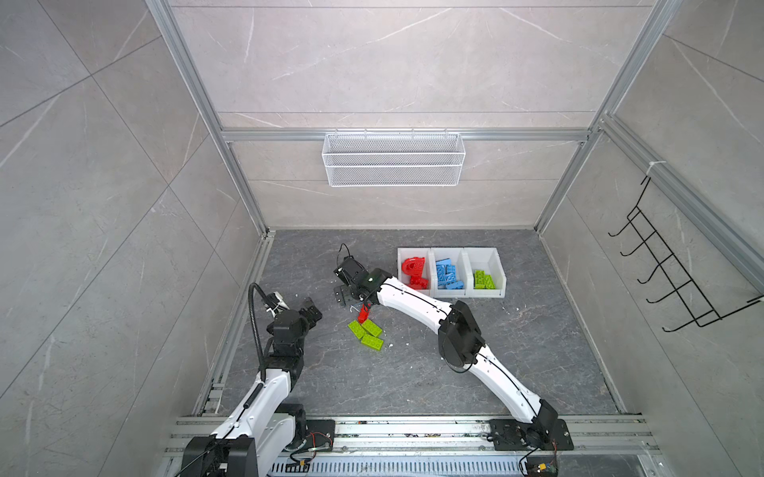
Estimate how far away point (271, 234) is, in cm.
124.9
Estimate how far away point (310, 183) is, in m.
1.100
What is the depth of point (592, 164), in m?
0.973
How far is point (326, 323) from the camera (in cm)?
95.6
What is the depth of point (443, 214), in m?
1.226
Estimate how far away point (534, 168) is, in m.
1.047
